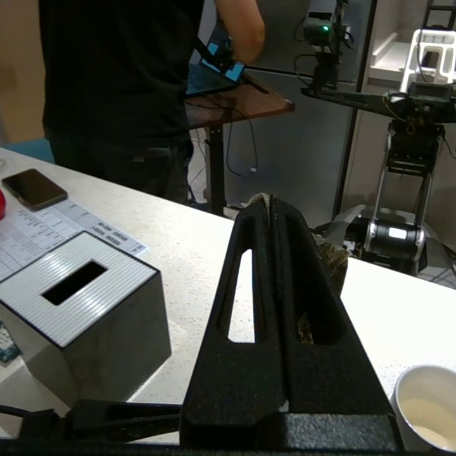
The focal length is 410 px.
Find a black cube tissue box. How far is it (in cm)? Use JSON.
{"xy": [80, 306], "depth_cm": 42.1}
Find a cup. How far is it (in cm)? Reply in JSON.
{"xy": [446, 418], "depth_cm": 40.5}
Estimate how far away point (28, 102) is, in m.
2.935
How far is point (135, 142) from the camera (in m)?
0.987
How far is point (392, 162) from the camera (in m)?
1.335
